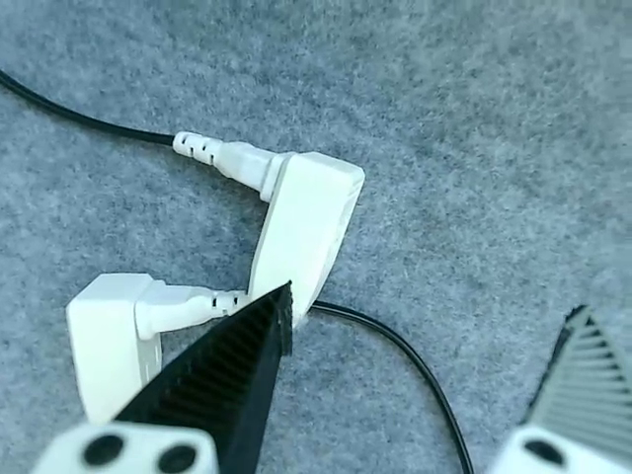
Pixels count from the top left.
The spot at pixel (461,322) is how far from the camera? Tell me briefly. Looking through the camera, the spot at pixel (461,322) is about 15.7 centimetres away.
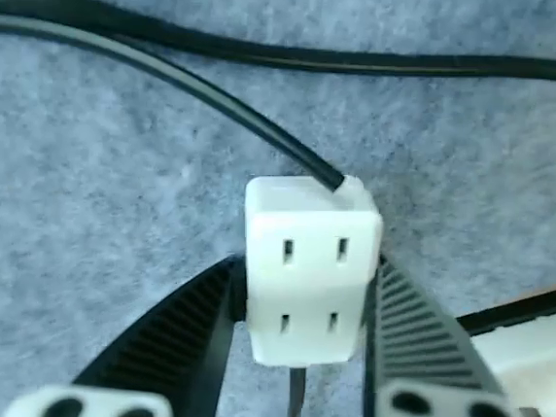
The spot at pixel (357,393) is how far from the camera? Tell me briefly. Looking through the camera, the spot at pixel (357,393) is about 18.2 centimetres away.
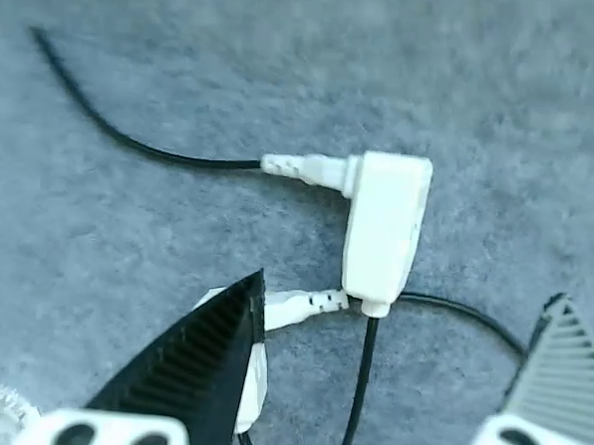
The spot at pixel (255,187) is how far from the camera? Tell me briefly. Looking through the camera, the spot at pixel (255,187) is about 17.9 centimetres away.
